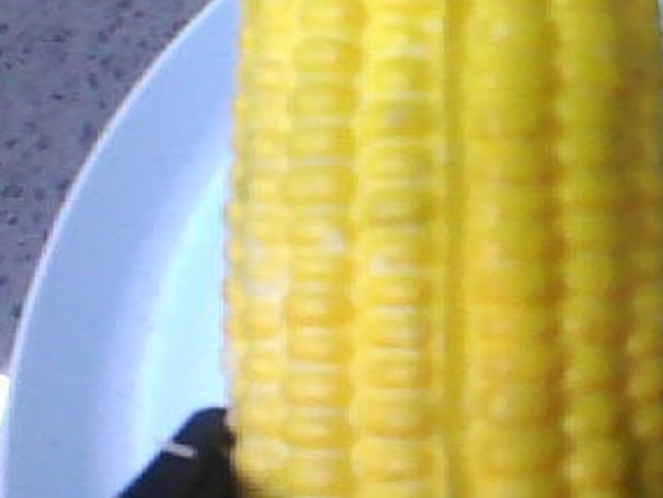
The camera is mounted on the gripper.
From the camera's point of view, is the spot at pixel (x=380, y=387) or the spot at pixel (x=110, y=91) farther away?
spot at pixel (x=110, y=91)
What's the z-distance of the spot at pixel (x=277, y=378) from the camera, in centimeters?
10.2
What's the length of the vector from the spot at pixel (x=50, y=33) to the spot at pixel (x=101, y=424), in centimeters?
9.0
